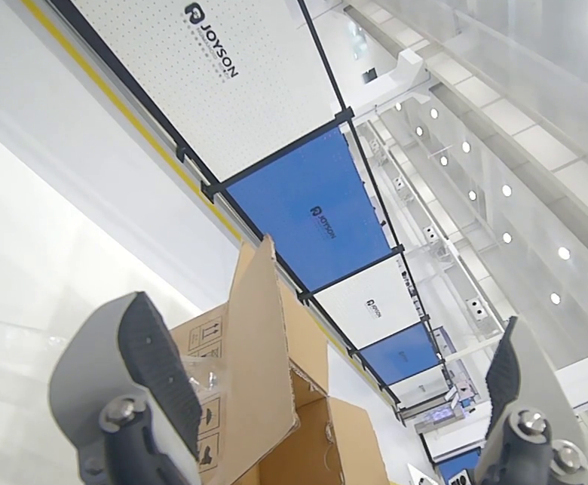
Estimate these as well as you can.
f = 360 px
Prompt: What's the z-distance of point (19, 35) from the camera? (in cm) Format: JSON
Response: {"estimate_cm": 168.9}

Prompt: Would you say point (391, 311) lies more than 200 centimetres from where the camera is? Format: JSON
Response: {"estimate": true}

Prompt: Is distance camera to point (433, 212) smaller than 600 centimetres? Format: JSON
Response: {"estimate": false}

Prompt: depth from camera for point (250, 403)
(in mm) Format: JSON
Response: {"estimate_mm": 306}

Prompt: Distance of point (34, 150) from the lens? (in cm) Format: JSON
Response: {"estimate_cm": 144.6}

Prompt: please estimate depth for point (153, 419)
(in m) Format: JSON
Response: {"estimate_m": 0.077}

